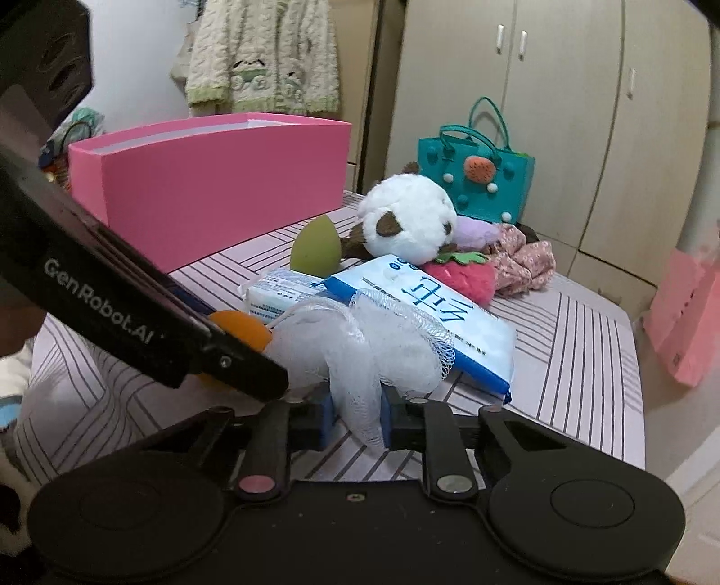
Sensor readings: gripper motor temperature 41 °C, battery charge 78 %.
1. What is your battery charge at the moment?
My battery charge is 78 %.
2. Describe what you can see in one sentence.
A black gripper is at a striped tabletop holding a white mesh item, a blue and white packet, a panda plush and other soft items, with a pink open box and a teal bag behind them and pale cupboards in the background.
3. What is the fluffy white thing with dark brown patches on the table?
A panda plush toy
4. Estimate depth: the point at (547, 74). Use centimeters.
67.9 cm
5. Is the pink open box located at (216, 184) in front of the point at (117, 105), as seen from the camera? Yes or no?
Yes
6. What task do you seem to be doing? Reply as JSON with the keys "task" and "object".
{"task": "picking up an item from the cluttered table", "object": "white mesh item"}
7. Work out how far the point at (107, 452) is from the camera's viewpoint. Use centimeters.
12.3 cm
